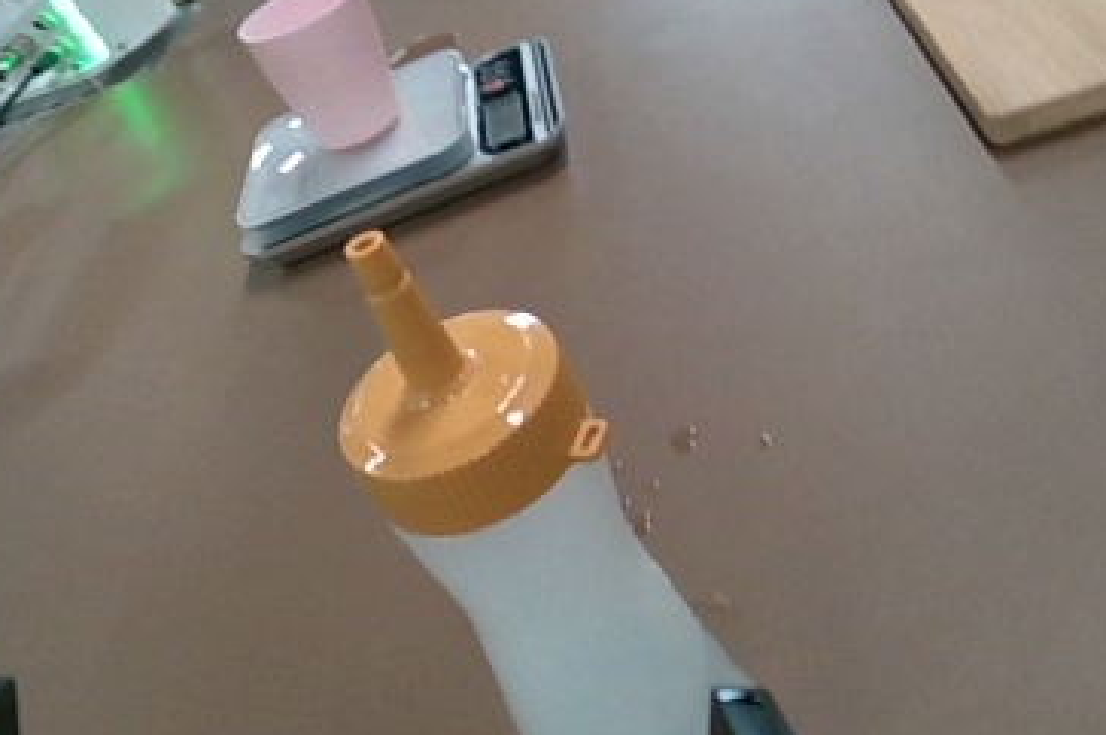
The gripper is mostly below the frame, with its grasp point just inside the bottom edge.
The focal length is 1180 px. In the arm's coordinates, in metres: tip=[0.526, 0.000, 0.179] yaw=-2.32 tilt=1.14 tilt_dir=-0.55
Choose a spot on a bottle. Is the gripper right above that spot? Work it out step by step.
Bottle: pixel (521, 581)
Where the gripper would land: below the picture
Gap right in the picture ≈ 0.001 m
Gap up in the picture ≈ 0.075 m
Picture right, in the arm's axes = (cos(yaw), sin(yaw)) = (cos(-2.32), sin(-2.32)) = (-0.681, -0.732)
Picture up, in the arm's axes = (-sin(yaw), cos(yaw)) = (0.732, -0.681)
Move = gap right × picture right + gap up × picture up = 0.001 × (-0.681, -0.732) + 0.075 × (0.732, -0.681) = (0.054, -0.052) m
Target = tip + move = (0.526, 0.000) + (0.054, -0.052) = (0.580, -0.052) m
Length of the move = √(0.054² + (-0.052)²) = 0.075 m
Lined up (within 0.02 m)? 0.075 ≥ 0.02, so no
